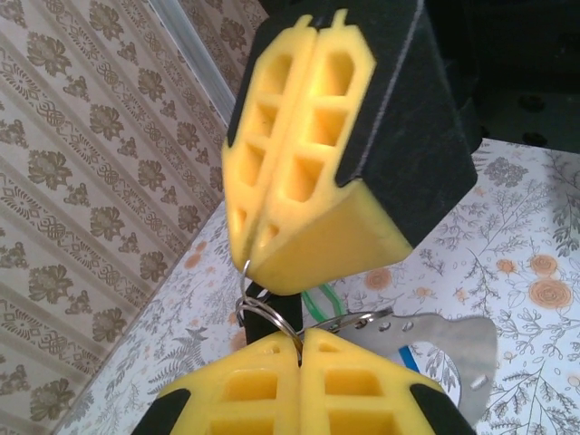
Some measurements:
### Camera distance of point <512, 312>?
39.6 centimetres

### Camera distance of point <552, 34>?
7.6 centimetres

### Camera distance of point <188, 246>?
81.0 centimetres

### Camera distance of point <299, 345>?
8.1 centimetres

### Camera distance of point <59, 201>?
60.9 centimetres

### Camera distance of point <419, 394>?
6.0 centimetres

